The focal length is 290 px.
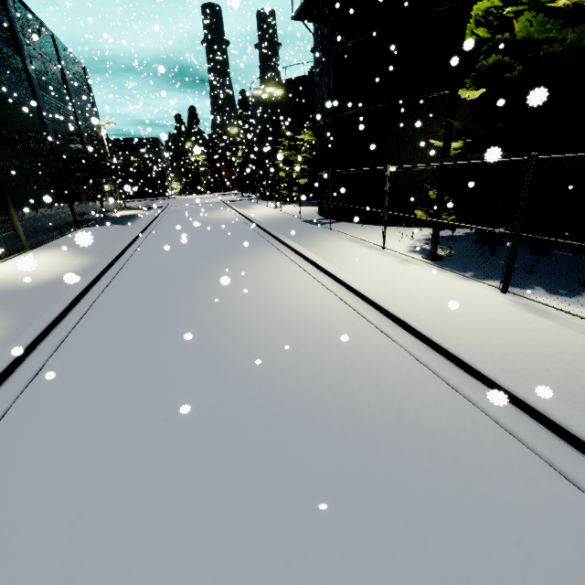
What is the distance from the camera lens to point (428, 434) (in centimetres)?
369

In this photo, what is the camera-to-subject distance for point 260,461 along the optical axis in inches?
137

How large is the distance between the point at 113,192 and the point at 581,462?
4362 cm

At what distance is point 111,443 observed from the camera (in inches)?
151

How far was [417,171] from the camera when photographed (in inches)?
582

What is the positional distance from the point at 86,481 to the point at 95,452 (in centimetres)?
41

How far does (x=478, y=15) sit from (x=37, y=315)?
14.9 metres

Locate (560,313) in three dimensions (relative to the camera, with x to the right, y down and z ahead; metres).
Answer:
(5.63, 0.45, 6.14)

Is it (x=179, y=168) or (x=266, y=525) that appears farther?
(x=179, y=168)

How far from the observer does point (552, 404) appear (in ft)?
11.9

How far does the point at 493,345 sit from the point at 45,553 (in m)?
6.80

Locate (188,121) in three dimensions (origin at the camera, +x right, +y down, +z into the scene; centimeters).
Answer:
(-2126, -3512, 5994)

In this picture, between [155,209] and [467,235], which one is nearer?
[467,235]

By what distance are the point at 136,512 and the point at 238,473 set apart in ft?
3.48

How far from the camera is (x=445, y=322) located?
6.40 meters

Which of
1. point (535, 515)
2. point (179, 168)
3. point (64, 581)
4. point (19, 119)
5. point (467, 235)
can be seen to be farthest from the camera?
point (179, 168)

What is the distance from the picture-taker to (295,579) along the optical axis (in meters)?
2.45

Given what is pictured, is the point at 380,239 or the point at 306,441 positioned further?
the point at 380,239

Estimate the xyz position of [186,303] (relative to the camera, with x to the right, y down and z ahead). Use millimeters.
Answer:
(-2961, 292, 8133)

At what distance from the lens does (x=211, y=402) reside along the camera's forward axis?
4445 millimetres

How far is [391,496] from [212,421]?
241 cm

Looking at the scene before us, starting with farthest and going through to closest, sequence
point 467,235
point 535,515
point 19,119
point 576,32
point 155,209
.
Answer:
point 155,209
point 19,119
point 467,235
point 576,32
point 535,515

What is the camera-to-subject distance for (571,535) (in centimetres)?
262
